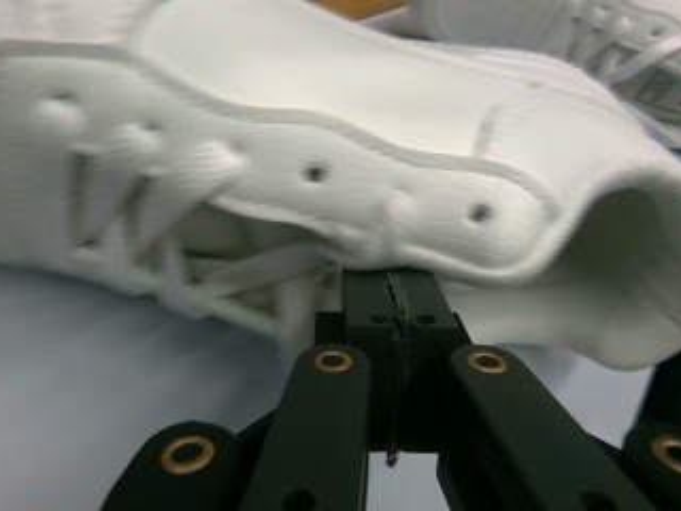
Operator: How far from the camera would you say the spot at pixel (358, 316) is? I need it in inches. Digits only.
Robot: 3.3
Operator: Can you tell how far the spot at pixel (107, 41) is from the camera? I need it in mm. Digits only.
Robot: 88
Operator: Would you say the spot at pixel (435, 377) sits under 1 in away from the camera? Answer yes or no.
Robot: No
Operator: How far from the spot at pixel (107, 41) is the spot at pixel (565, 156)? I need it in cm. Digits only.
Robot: 9.4
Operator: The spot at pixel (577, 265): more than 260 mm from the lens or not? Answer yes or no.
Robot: No
